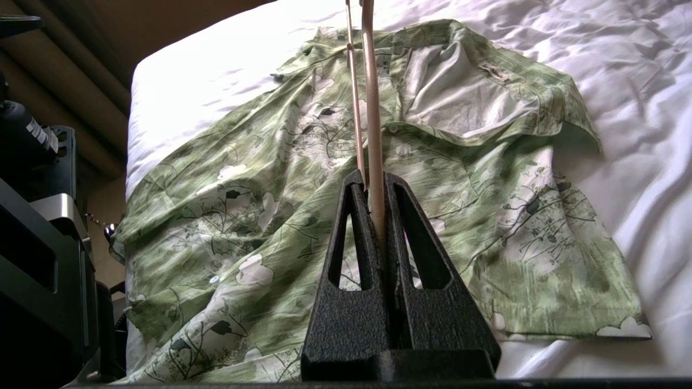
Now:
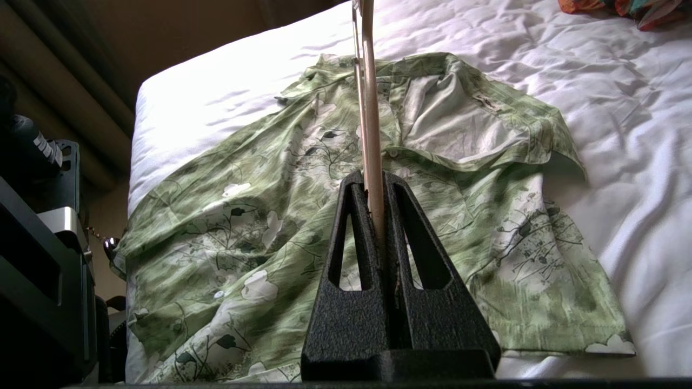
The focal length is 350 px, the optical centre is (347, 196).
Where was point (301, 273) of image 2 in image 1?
[297, 256]
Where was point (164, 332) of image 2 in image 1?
[160, 318]
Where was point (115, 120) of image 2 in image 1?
[116, 104]
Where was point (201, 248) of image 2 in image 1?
[197, 232]
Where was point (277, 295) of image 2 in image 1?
[273, 279]
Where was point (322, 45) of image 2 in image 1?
[320, 18]
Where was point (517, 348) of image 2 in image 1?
[523, 332]
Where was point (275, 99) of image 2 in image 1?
[271, 76]
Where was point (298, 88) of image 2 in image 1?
[295, 64]
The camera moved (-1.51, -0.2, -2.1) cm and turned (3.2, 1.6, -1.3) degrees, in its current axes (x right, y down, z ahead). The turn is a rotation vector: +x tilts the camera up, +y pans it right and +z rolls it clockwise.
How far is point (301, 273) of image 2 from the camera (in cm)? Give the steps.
Same point in image 1: (297, 256)
Lens distortion: small
Without the rotation = (297, 256) rotated by (-3.2, -1.6, 1.3) degrees = (285, 275)
Parallax in x = 285 - 301 = -16 px
Pixels from centre = 285 - 347 = -62 px
Depth = (focal length * move right - pixels from centre * move ahead) / parallax = (350 * (-1.51) - (-62) * (-2.1)) / (-16) = (-528.5 - 130.2) / (-16) = -658.7 / (-16) = 41.2 cm
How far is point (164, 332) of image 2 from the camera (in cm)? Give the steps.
Same point in image 1: (160, 318)
Lens distortion: small
Without the rotation = (160, 318) rotated by (-3.2, -1.6, 1.3) degrees = (140, 338)
Parallax in x = 140 - 164 = -24 px
Pixels from centre = 140 - 347 = -207 px
Depth = (focal length * move right - pixels from centre * move ahead) / parallax = (350 * (-1.51) - (-207) * (-2.1)) / (-24) = (-528.5 - 434.7) / (-24) = -963.2 / (-24) = 40.1 cm
